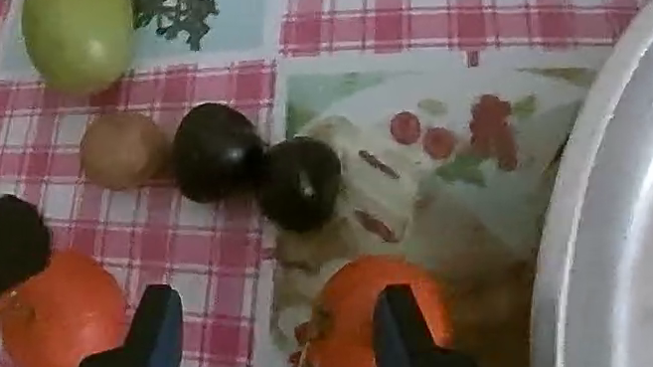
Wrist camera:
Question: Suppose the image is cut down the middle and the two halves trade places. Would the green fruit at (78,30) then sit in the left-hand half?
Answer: no

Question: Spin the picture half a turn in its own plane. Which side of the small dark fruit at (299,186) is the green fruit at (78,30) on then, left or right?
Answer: right

